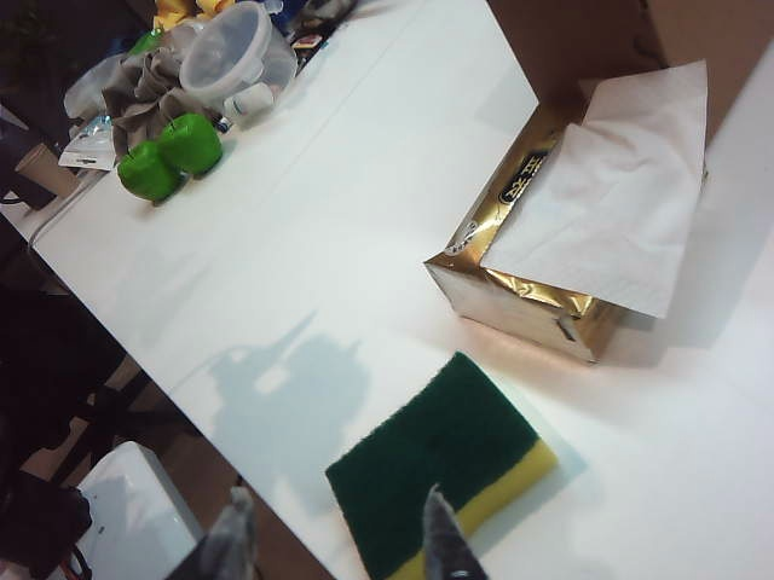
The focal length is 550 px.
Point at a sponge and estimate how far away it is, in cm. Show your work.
Pixel: (435, 477)
Edge pixels: (353, 538), (512, 404)
Apparent span = √((512 − 353)² + (538 − 404)²) = 208 px
Actual span ≈ 10.0 cm
Depth = focal length × actual span ÷ apparent span = 550 × 10.0 ÷ 208 = 26.4 cm
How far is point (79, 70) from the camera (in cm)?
130.2
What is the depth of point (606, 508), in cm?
24.1
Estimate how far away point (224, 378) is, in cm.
45.9
